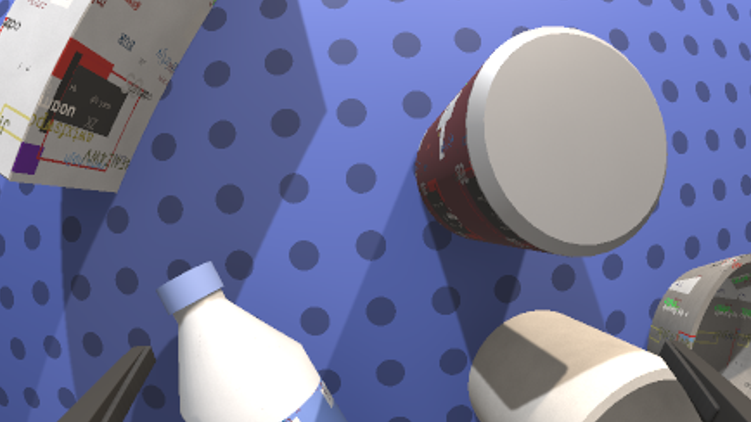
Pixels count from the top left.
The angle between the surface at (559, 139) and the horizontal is 0 deg.
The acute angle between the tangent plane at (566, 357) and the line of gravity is 0 deg.
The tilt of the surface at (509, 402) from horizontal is 90 deg.
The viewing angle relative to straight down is 3 deg.
